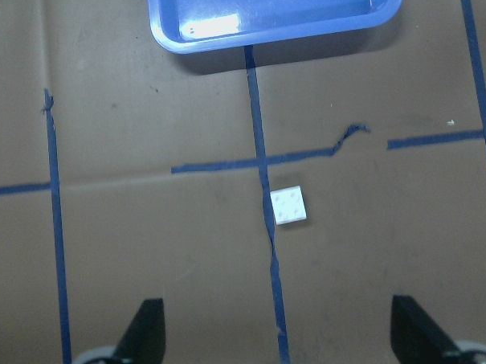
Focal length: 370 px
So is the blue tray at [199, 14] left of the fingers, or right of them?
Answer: Left.
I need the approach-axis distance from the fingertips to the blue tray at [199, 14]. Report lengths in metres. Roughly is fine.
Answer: 0.29 metres.
